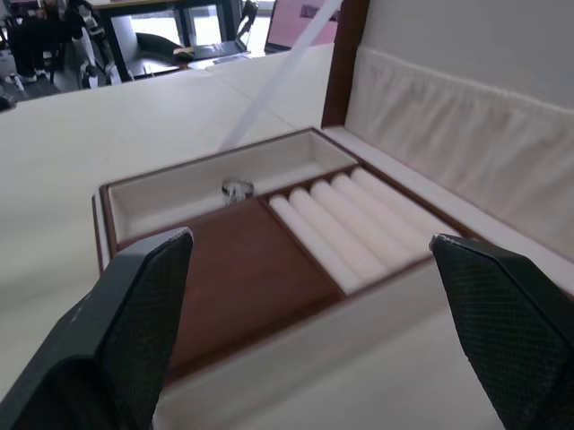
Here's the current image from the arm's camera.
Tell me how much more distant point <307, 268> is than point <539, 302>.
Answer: 13.0 centimeters
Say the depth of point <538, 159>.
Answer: 19.5 centimeters
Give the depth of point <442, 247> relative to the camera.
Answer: 9.8 centimeters
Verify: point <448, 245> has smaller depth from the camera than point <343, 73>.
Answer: yes
